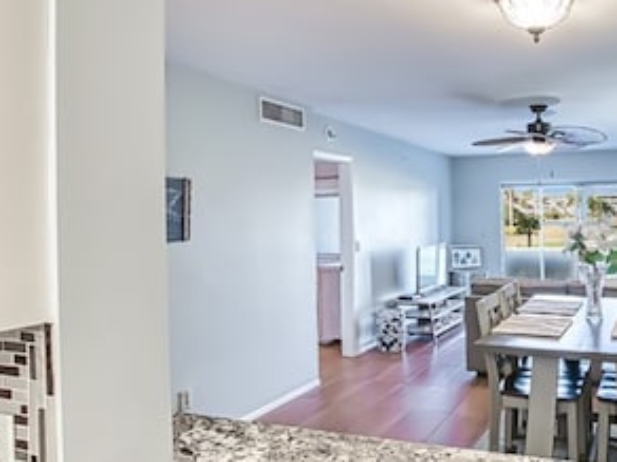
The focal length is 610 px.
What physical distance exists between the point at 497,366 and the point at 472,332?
1786 millimetres

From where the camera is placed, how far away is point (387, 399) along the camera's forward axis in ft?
15.3

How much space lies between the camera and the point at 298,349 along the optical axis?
16.6 feet

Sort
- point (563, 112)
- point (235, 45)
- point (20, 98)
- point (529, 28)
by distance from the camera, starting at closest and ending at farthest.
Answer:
point (20, 98) < point (529, 28) < point (235, 45) < point (563, 112)

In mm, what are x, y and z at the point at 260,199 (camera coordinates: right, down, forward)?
(-314, -237, 4584)

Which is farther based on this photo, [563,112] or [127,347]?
[563,112]

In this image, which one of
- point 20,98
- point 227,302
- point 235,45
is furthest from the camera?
point 227,302

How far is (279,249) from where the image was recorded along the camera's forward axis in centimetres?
484

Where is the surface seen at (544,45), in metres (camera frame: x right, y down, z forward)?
(1.29, -1.02, 3.14)

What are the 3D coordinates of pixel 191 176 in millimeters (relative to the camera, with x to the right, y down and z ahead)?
(-684, -342, 3905)

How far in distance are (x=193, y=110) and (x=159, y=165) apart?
117 inches

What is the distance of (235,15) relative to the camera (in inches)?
113

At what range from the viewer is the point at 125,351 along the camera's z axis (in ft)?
3.24

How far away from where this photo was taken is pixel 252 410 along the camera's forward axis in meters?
4.48

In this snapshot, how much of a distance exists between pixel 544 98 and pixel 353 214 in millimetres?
2343

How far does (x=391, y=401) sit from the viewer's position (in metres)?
4.62

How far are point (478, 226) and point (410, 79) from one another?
17.8 feet

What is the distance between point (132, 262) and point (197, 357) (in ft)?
10.0

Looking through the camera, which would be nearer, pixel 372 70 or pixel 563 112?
pixel 372 70

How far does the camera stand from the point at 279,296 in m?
4.82

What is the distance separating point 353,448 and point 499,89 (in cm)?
363

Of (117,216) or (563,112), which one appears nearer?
(117,216)

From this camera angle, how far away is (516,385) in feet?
10.8
